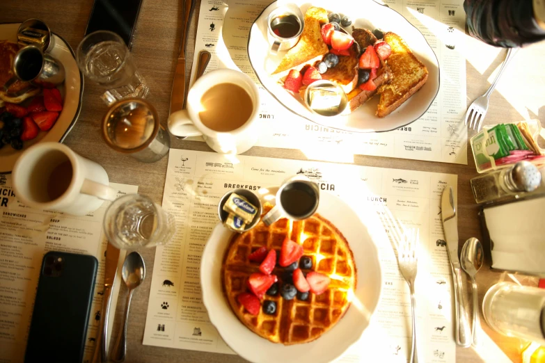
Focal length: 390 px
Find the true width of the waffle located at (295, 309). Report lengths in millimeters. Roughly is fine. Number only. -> 166
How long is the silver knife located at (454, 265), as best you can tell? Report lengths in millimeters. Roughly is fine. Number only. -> 212
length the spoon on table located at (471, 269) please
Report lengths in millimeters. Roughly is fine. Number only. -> 142
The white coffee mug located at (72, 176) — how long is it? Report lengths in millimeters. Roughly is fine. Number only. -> 126
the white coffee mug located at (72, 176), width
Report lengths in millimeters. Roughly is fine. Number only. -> 76
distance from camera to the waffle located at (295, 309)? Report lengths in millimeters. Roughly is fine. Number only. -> 491
